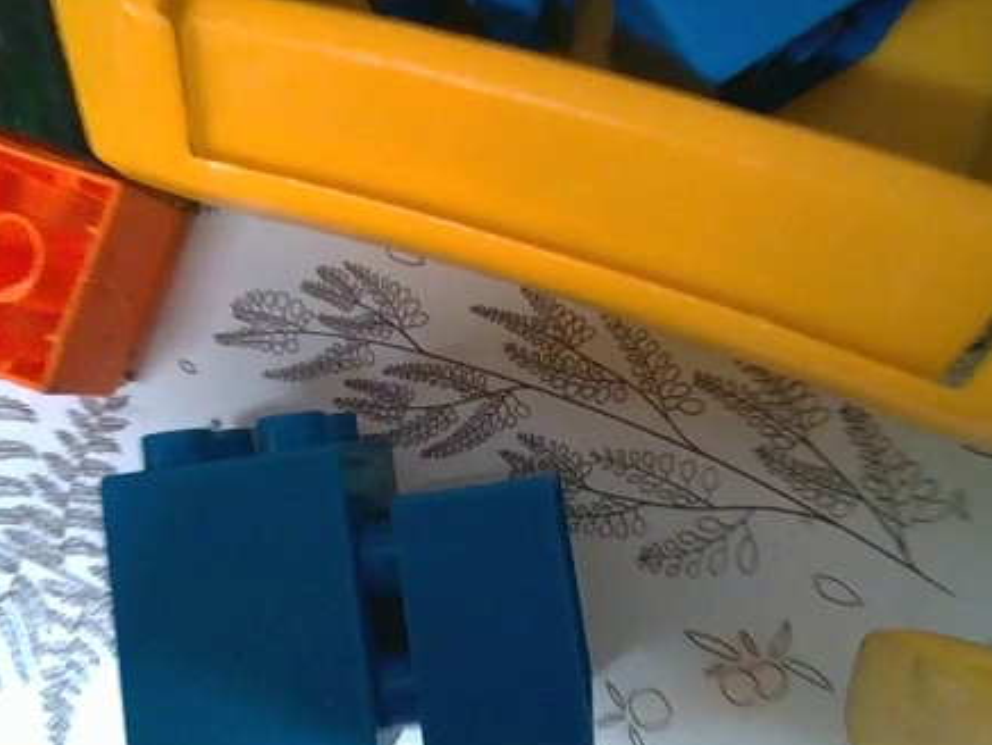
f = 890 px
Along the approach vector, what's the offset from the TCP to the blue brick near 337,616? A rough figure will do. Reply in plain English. The approach depth from the fingertips to the blue brick near 337,616 is about 1 cm.
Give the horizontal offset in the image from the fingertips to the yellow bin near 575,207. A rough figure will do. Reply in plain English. The horizontal offset in the image from the tool tip to the yellow bin near 575,207 is 2 cm right.
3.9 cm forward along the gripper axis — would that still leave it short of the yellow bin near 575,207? nope
